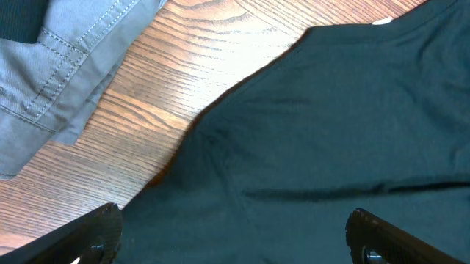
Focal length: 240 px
Measured against the black fabric seen at (335,136), does the grey garment seen at (57,72) sit left or right in the frame? Answer in JSON.
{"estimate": "left"}

relative to the camera, is the grey garment seen at (57,72) farther or closer than the black fabric seen at (335,136)? Answer in JSON.
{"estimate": "closer"}

If you start at the grey garment seen at (57,72) and move toward the black fabric seen at (335,136) in the picture, do you go down or up? Answer in JSON.
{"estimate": "down"}

